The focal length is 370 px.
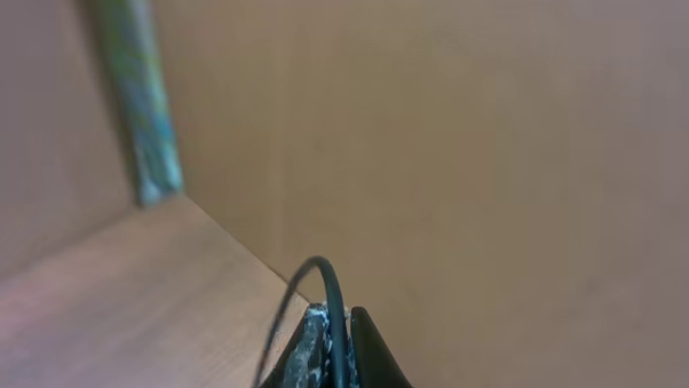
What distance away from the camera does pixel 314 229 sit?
14.98 inches

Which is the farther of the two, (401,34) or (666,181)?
(401,34)

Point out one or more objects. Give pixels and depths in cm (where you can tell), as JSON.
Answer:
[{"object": "black cord", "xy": [327, 284]}, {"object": "brown wall", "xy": [498, 156], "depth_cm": 21.4}]

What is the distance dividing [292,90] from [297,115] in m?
0.021

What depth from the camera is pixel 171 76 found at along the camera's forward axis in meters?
0.419

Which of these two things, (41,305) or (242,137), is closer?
(242,137)

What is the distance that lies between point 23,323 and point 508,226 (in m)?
0.510

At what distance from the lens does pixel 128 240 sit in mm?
508

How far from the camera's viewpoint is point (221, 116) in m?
0.387

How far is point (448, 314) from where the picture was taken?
12.35 inches

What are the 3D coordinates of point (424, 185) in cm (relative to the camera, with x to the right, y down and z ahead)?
(5.6, -0.6, 26.0)

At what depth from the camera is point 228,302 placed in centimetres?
46.3

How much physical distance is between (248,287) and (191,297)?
69 mm

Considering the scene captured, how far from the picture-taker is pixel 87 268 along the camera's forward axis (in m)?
0.470

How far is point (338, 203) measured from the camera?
0.332 metres

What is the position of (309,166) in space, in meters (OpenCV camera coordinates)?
(-0.031, -0.025, 0.332)

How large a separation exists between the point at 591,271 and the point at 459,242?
0.080m

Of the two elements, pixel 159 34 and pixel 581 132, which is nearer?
pixel 581 132
